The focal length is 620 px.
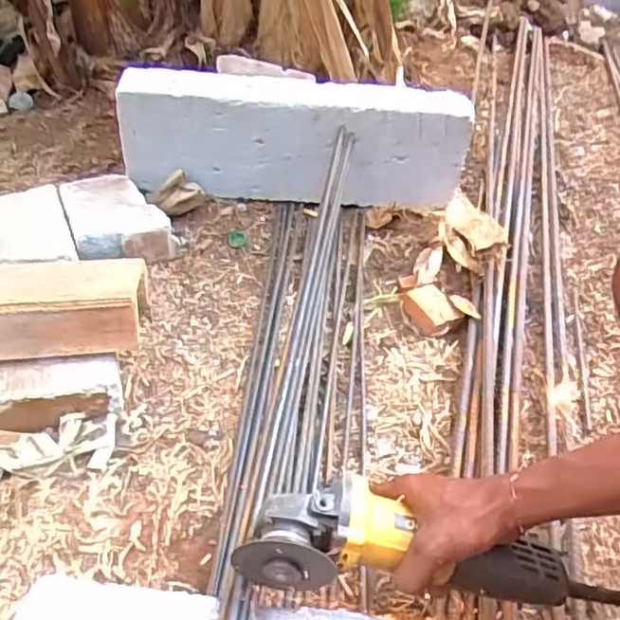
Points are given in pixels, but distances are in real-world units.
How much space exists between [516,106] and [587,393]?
3.062 feet

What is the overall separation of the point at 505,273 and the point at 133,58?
1013 mm

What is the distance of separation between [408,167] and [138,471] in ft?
2.332

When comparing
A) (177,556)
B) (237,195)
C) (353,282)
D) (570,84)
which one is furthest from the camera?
(570,84)

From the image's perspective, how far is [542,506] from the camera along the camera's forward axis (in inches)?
18.61

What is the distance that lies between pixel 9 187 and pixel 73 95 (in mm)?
362

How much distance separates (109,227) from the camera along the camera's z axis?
1039mm

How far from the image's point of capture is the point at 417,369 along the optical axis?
2.957ft

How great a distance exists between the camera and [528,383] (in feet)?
2.870

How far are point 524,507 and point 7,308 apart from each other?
62.4cm

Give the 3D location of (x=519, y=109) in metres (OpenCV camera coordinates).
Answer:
(0.520, -0.497, 1.542)

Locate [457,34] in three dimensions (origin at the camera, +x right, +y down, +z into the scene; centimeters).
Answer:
(45.5, -85.1, 192.3)

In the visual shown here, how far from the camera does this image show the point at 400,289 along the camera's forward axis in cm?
104.2

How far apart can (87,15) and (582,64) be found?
1484 mm

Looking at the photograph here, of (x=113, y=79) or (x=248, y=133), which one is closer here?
(x=248, y=133)

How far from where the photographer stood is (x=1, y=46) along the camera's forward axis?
5.557ft

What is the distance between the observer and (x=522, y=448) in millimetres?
781

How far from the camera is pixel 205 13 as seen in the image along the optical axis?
148.5 cm

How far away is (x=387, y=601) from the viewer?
64.0 cm

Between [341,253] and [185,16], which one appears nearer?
[341,253]

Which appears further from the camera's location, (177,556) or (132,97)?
(132,97)

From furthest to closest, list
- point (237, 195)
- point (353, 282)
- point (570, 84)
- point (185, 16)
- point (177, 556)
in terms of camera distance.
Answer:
point (570, 84), point (185, 16), point (237, 195), point (353, 282), point (177, 556)

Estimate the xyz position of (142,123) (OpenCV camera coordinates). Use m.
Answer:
(-0.297, -0.331, 1.104)
